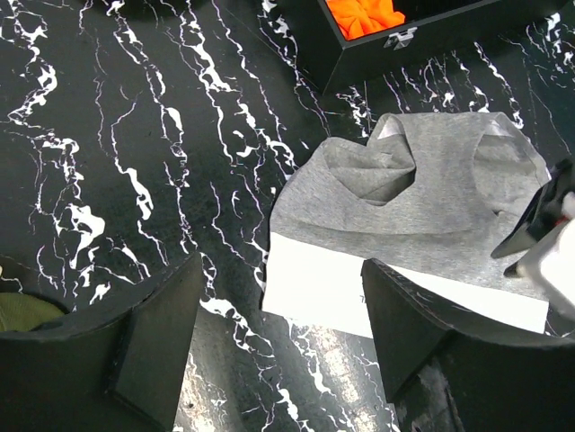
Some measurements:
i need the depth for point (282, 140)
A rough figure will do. 14 inches.
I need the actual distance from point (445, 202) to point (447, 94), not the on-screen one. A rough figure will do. 5 inches.
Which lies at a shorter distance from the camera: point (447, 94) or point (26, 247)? Point (26, 247).
